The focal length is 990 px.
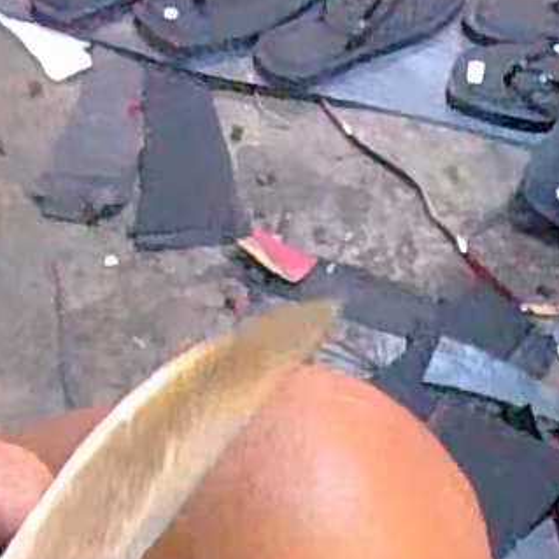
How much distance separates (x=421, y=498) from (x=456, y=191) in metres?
0.627

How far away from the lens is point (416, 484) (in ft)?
0.785

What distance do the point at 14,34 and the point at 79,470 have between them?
82.1 cm

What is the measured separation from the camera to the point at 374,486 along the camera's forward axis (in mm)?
233

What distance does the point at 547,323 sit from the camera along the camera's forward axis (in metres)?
0.759

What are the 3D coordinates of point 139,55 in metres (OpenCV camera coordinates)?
(-0.122, -0.196, 0.889)

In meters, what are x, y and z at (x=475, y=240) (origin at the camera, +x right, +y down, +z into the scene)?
(0.163, -0.032, 0.815)

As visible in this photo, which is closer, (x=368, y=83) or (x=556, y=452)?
(x=556, y=452)

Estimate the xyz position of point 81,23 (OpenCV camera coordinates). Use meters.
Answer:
(-0.176, -0.228, 0.910)

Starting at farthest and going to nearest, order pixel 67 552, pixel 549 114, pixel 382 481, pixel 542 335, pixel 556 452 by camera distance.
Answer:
1. pixel 549 114
2. pixel 542 335
3. pixel 556 452
4. pixel 382 481
5. pixel 67 552

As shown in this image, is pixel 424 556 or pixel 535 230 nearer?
pixel 424 556

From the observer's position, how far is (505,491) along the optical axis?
65.6cm

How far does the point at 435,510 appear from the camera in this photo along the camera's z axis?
0.242 m

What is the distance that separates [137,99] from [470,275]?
0.324 meters

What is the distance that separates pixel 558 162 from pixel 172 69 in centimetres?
34.4

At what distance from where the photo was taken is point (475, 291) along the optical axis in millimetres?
769

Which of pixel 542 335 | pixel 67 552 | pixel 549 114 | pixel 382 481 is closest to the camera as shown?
pixel 67 552

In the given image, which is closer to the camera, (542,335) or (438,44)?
(542,335)

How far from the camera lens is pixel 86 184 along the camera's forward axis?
2.642ft

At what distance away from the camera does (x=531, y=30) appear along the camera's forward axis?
0.917 m

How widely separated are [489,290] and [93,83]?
38.4cm

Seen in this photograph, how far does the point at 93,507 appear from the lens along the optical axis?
0.527ft

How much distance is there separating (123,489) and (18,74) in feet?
2.552
